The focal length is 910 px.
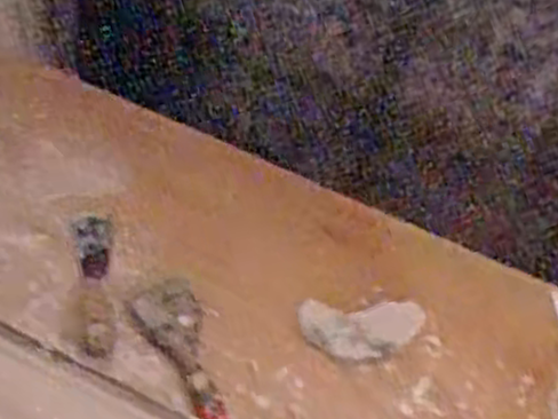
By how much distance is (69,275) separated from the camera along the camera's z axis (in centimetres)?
90.6

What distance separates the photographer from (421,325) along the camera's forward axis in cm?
92.0

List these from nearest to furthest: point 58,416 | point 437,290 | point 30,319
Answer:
point 58,416, point 30,319, point 437,290

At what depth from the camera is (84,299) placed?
882 mm

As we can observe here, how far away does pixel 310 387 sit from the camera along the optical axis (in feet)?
2.829

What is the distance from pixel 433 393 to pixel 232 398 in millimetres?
195

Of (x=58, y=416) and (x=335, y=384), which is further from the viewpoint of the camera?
(x=335, y=384)

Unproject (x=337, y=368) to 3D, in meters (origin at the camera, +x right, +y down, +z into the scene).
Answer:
(0.057, 0.153, 0.883)

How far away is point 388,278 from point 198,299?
19.9 centimetres

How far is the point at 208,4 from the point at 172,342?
1.944ft

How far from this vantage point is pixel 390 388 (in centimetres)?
87.5

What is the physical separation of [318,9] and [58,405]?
1.747ft

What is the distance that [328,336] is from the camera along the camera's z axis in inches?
35.46

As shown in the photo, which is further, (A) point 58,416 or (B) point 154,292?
(B) point 154,292

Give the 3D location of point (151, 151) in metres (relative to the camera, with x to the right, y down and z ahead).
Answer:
(-0.140, -0.063, 0.999)

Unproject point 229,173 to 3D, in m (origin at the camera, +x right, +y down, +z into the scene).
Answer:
(-0.054, -0.039, 0.989)

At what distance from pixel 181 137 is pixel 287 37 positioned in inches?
10.72

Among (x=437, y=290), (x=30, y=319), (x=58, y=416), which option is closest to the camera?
(x=58, y=416)

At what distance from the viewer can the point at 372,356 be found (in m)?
0.895

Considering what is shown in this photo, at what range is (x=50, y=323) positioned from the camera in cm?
85.3

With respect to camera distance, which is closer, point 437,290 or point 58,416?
point 58,416

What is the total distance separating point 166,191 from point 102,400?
10.83 inches

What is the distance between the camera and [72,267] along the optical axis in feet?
3.000
